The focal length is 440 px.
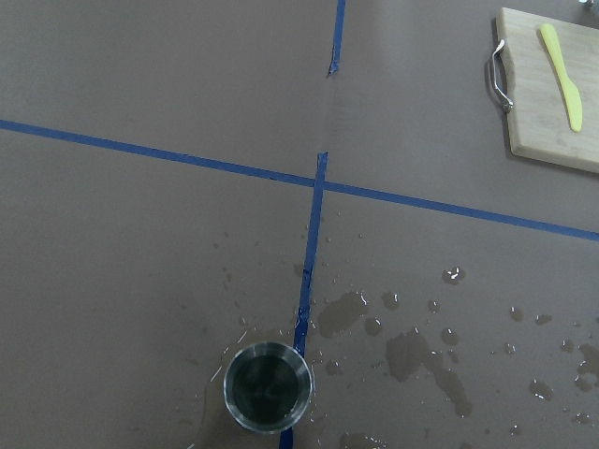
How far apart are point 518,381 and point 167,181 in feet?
1.187

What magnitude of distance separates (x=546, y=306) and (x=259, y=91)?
14.24 inches

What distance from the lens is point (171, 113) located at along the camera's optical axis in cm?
44.6

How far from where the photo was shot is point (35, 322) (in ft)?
1.113

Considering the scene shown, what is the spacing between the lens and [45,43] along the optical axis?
0.463 m

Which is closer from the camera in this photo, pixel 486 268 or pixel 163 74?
pixel 486 268

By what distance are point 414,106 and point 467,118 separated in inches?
2.53

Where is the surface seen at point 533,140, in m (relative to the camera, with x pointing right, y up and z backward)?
(0.257, 0.095, -0.480)

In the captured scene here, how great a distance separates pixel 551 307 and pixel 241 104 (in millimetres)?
369

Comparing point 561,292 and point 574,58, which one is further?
point 574,58

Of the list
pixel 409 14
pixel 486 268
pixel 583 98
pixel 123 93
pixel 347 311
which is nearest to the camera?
pixel 347 311

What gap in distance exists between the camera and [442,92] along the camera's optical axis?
51.6cm

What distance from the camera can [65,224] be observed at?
1.238 feet

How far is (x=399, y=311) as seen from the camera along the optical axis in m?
0.387

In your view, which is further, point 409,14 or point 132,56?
point 409,14

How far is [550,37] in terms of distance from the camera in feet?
1.829

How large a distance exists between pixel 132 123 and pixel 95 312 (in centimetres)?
19.3

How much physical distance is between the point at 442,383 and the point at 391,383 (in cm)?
4.4

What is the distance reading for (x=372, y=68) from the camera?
0.517m

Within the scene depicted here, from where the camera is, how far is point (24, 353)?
329 millimetres

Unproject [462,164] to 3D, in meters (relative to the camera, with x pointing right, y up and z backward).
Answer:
(0.177, 0.068, -0.472)

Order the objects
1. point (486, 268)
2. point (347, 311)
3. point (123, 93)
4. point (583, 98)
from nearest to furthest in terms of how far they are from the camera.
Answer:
point (347, 311) < point (486, 268) < point (123, 93) < point (583, 98)

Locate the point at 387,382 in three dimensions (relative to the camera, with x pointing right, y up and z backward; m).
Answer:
(0.072, -0.128, -0.358)
